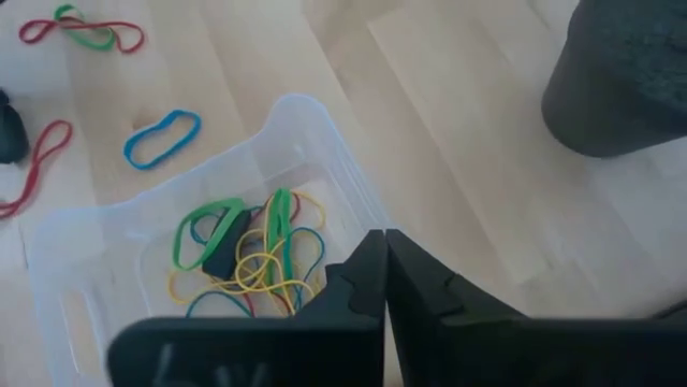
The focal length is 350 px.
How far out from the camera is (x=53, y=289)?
276 mm

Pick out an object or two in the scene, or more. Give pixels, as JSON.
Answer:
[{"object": "blue band", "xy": [161, 140]}]

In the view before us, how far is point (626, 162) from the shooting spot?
268 mm

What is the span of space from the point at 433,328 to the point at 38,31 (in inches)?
19.02

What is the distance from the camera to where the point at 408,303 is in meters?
0.074

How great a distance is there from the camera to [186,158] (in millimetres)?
300

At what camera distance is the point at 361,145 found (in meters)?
0.291

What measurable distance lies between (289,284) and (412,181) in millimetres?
124

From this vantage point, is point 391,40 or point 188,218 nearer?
point 188,218

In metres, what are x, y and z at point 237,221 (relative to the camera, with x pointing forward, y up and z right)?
(0.257, -0.024, -0.077)

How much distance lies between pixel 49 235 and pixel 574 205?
426mm

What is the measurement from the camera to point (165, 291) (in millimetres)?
268

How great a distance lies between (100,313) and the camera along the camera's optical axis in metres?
0.267

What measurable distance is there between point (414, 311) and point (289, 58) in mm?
298

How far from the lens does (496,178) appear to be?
0.273 meters

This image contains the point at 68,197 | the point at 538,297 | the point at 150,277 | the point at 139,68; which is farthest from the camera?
the point at 139,68

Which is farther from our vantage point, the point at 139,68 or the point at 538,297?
the point at 139,68

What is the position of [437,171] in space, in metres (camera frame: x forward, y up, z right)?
(0.279, 0.015, 0.077)
